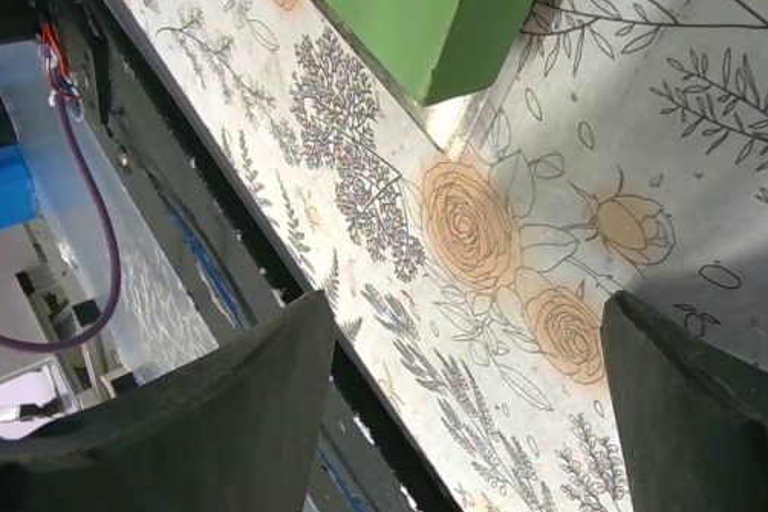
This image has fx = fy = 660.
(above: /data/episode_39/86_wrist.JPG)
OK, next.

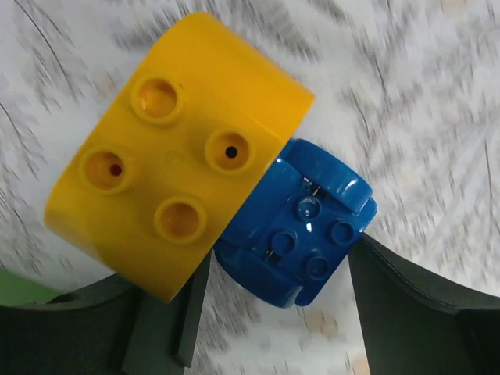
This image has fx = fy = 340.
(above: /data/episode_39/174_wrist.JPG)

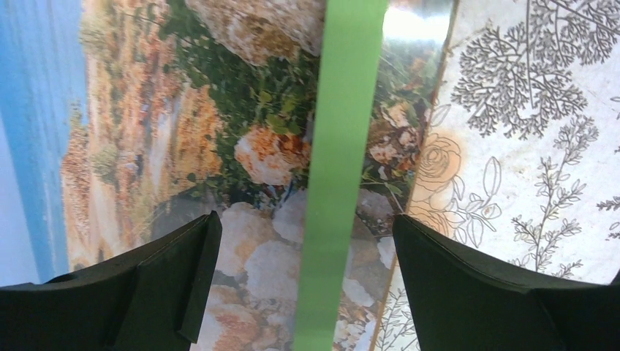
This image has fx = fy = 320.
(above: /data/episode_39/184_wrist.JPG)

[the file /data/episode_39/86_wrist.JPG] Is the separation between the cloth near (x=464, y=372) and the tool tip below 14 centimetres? Yes
